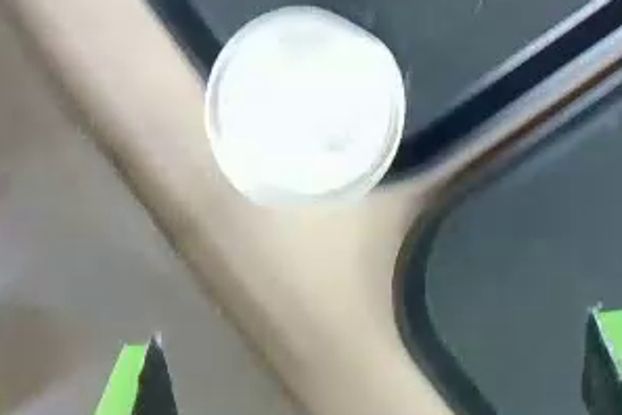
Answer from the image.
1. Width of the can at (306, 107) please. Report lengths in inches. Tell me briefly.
The physical width of the can at (306, 107) comes out to 2.0 inches.
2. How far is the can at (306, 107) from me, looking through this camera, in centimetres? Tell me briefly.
Relative to the camera, the can at (306, 107) sits at a depth of 19.1 centimetres.
